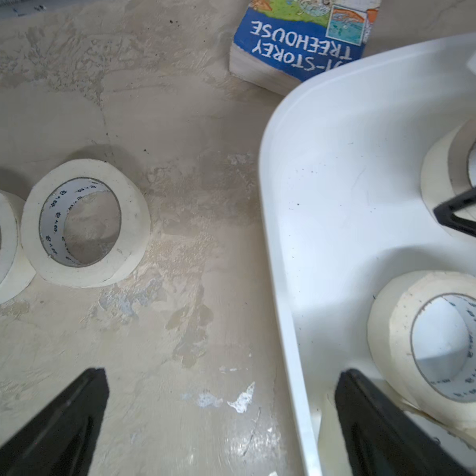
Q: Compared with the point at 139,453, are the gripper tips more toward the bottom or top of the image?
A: top
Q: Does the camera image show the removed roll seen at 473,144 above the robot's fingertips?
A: yes
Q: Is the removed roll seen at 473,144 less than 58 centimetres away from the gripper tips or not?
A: yes
